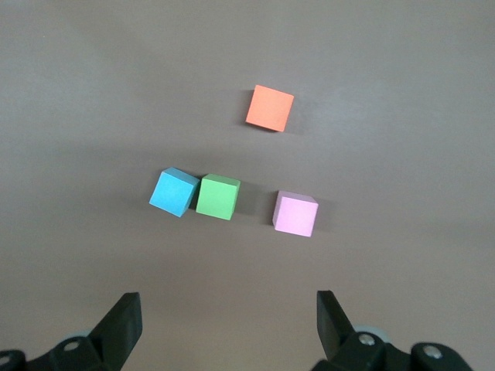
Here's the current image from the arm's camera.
camera depth of the green block: 499 mm.
pixel of the orange block: [270, 108]
pink block position in the image: [295, 215]
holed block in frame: No.
